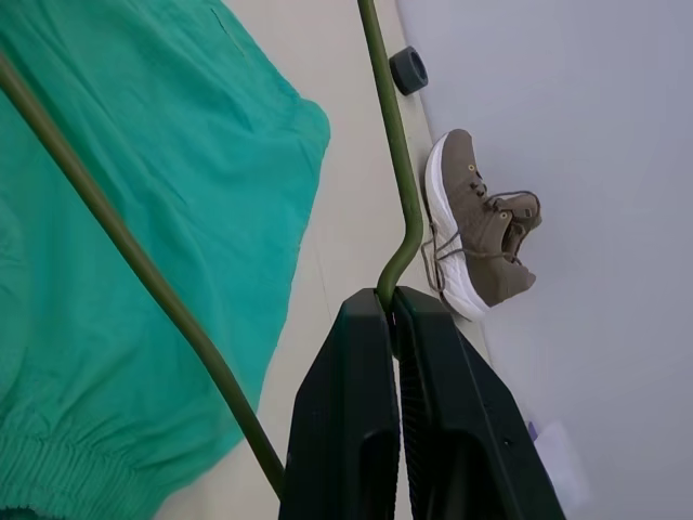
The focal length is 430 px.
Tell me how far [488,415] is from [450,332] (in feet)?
0.057

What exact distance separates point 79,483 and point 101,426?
2.1cm

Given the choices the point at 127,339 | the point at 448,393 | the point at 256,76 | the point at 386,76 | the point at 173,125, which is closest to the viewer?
the point at 448,393

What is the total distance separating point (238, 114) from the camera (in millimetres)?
311

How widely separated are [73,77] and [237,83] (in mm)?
136

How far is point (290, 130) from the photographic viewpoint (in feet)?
1.196

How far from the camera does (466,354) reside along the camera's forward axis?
72mm

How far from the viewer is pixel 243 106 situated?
313mm

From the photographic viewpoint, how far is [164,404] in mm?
190

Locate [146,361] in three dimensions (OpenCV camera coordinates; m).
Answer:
(-0.088, 0.046, 0.192)

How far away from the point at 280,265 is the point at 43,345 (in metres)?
0.162

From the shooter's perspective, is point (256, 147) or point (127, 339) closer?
point (127, 339)

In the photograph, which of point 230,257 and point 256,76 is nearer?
point 230,257

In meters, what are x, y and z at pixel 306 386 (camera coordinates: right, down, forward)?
(-0.006, 0.021, 0.071)

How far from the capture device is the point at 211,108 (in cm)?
29.1

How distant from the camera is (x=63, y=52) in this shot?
0.197m

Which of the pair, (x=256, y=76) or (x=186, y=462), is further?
(x=256, y=76)

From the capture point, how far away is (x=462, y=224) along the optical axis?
1.829 ft

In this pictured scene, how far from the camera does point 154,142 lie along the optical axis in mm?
240

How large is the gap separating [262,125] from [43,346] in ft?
0.743

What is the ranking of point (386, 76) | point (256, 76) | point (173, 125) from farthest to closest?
point (256, 76) > point (173, 125) > point (386, 76)

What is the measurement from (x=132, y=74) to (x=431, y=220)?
1.409ft

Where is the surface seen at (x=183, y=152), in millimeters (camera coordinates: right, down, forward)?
(-97, -66, 260)
